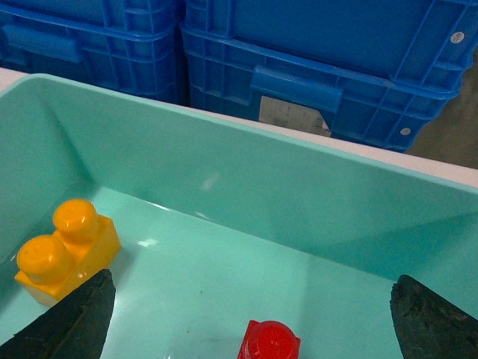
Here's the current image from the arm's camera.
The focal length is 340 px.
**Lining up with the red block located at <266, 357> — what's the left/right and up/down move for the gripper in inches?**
right: 0.5, down: 3.0

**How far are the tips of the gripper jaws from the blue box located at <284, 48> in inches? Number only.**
13.4

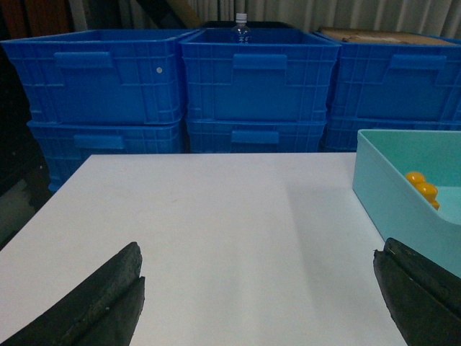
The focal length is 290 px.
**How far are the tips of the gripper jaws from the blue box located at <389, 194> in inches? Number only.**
12.8

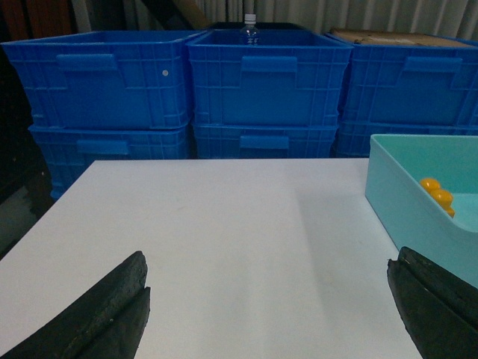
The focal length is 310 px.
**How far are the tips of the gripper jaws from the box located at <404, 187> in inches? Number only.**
12.7

